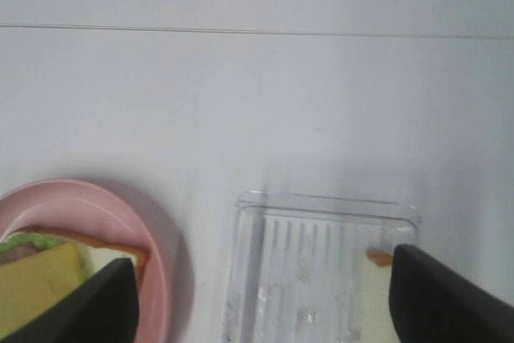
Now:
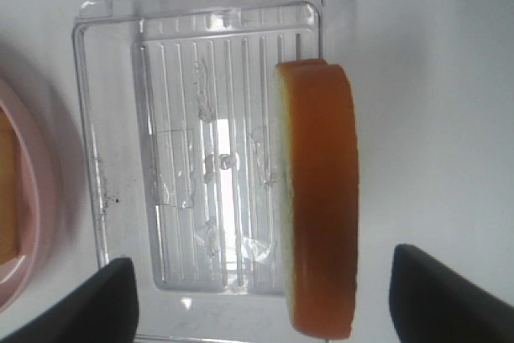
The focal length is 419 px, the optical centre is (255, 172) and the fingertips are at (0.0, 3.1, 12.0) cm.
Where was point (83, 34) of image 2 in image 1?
[240, 211]
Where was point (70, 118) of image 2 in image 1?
[189, 263]
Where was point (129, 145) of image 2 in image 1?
[241, 293]
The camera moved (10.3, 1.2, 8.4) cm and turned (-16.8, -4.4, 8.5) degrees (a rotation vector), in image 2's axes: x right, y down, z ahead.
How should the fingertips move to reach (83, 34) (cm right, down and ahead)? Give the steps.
In image 1: (240, 211)
Lens distortion: small
Corrected for the turn = (240, 211) rotated by (16.8, 4.4, -8.5) degrees = (269, 87)
Shift in x = 269 - 83 = 186 px
Pixels from centre = 269 - 255 = 14 px
Depth = (focal length · move right - pixels from centre · move ahead) / shift = (419 · 10.3 - 14 · 8.4) / 186 = (4315.7 - 117.6) / 186 = 4198.1 / 186 = 22.6 cm
Right of the camera ≈ -9.2 cm
Down from the camera ≈ -7.3 cm
From the fingertips = (right, down, depth) - fingertips = (-9.2, -7.3, 22.6) - (0.0, 3.1, 12.0) = (-9.2, -10.4, 10.6) cm
Would closing now pinch that exact spot? no
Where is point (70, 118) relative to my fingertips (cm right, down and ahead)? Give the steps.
In image 1: (189, 263)
Lens distortion: small
Corrected for the turn = (189, 263) rotated by (16.8, 4.4, -8.5) degrees = (228, 145)
Shift in x = 228 - 70 = 158 px
Pixels from centre = 228 - 255 = -27 px
Depth = (focal length · move right - pixels from centre · move ahead) / shift = (419 · 10.3 - (-27) · 8.4) / 158 = (4315.7 - (-226.8)) / 158 = 4542.5 / 158 = 28.8 cm
Right of the camera ≈ -12.6 cm
Down from the camera ≈ -3.6 cm
From the fingertips = (right, down, depth) - fingertips = (-12.6, -3.6, 28.8) - (0.0, 3.1, 12.0) = (-12.6, -6.7, 16.8) cm
Would closing now pinch that exact spot? no
